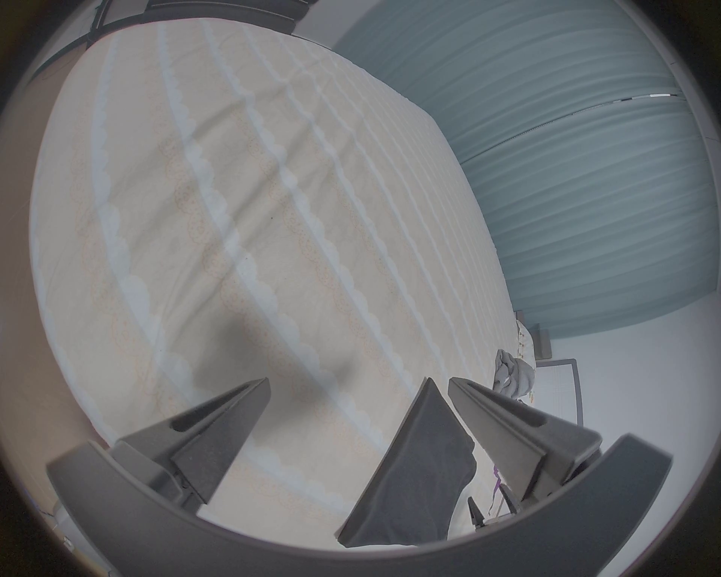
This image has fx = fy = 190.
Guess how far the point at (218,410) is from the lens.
0.055 m
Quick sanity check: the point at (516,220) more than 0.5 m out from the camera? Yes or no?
Yes
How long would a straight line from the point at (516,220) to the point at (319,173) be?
1.555 m
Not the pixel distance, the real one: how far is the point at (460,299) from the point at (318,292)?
0.341 m
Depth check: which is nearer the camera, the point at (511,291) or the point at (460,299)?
The point at (460,299)
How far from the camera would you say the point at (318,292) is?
0.168 m
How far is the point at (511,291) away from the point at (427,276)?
1.626 m
